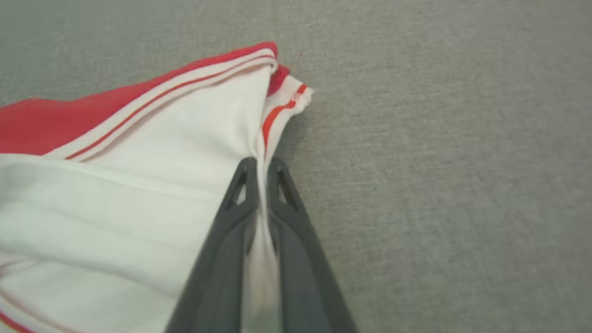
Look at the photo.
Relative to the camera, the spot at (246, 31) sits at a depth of 185mm.
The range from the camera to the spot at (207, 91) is 138mm.
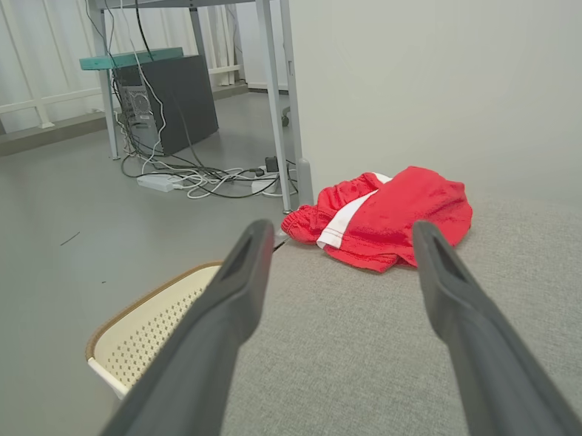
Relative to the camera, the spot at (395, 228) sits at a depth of 357mm.
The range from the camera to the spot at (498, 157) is 702mm.
